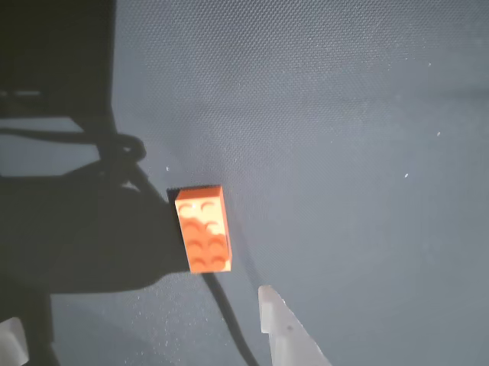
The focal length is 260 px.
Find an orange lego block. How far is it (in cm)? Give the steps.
Location: (201, 210)
Endpoints: (197, 189), (209, 271)
Size in the image = sqrt((209 - 197)^2 + (271 - 189)^2) = 83 px
Physical size: about 3.4 cm
Depth = focal length * physical size / size in the image = 260 * 3.4 / 83 = 10.7 cm
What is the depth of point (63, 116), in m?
0.097
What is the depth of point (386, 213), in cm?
11.3
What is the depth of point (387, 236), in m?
0.117
